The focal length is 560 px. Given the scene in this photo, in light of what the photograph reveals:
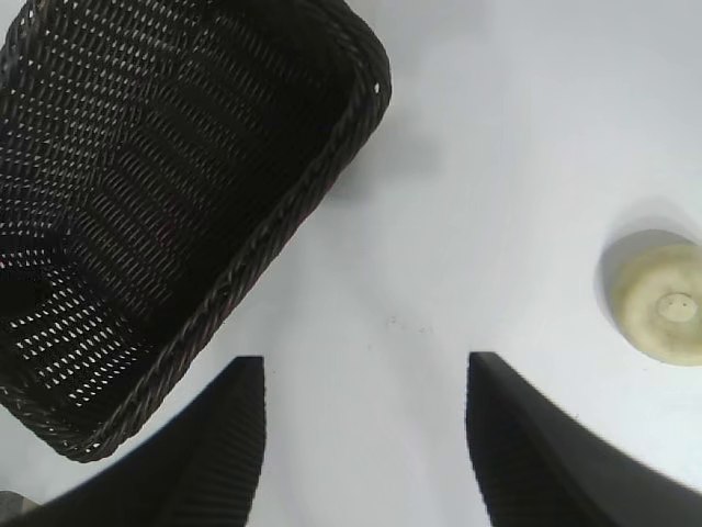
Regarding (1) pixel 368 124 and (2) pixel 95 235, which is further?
(2) pixel 95 235

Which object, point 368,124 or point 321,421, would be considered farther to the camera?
point 321,421

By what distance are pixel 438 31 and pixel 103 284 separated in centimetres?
26.2

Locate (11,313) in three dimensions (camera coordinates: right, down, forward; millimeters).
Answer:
(-194, 35, 321)

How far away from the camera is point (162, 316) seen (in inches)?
14.27

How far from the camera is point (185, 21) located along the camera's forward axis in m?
0.34

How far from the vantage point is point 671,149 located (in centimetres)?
30.4

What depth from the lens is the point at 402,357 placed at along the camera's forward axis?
0.34 metres

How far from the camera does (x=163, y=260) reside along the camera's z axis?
0.36 metres

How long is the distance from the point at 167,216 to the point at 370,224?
131 mm

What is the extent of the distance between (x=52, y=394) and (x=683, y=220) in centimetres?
35.0

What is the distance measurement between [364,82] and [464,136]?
0.11m

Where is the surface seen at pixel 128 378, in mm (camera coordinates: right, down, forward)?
(-129, 73, 324)

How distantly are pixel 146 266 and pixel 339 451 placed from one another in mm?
169

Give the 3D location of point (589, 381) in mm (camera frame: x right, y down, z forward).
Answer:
(130, 72, 315)

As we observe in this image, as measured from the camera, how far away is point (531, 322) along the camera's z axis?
32.1 centimetres

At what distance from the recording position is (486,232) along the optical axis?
0.33m

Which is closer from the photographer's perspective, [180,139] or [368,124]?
[368,124]

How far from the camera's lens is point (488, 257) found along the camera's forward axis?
326 mm

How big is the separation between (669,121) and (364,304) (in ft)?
0.64

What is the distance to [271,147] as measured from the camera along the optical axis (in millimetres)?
345
